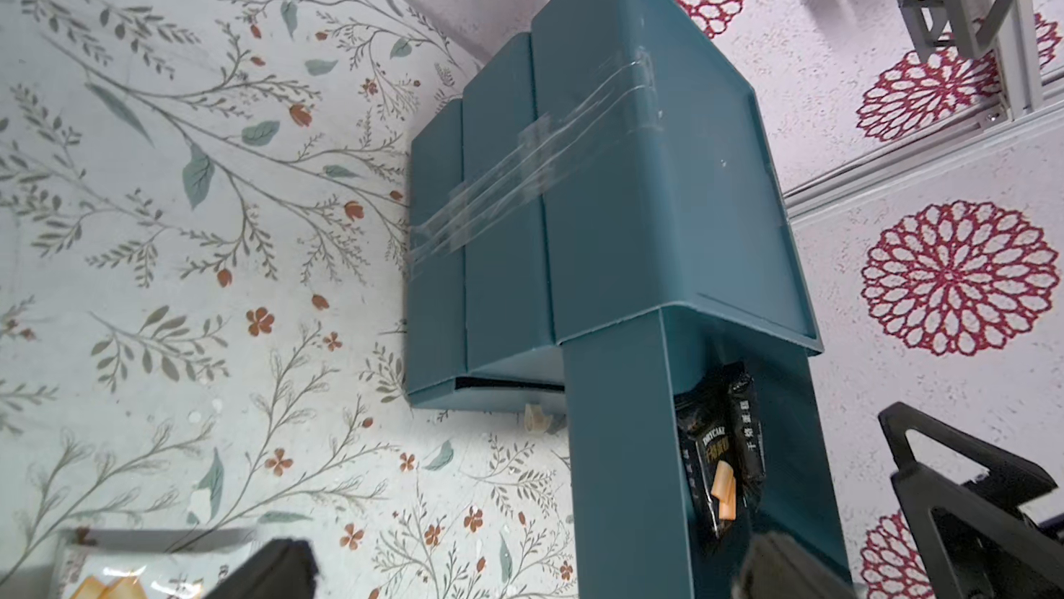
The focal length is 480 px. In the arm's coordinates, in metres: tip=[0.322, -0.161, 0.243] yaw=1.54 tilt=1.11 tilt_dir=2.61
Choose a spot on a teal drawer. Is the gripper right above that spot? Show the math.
Teal drawer: pixel (604, 198)
Spot straight below the gripper: (224, 543)
Error right in the picture ≈ 0.084 m
Error up in the picture ≈ 0.143 m
Picture right, in the arm's axes = (cos(yaw), sin(yaw)) = (cos(1.54), sin(1.54)) = (0.031, 1.000)
Picture up, in the arm's axes = (-sin(yaw), cos(yaw)) = (-1.000, 0.031)
Move = error right × picture right + error up × picture up = 0.084 × (0.031, 1.000) + 0.143 × (-1.000, 0.031) = (-0.140, 0.088) m
New position = tip + move = (0.322, -0.161) + (-0.140, 0.088) = (0.182, -0.073) m
Distance to move = √((-0.140)² + 0.088²) = 0.165 m
Lined up (within 0.02 m)? 0.165 ≥ 0.02, so no
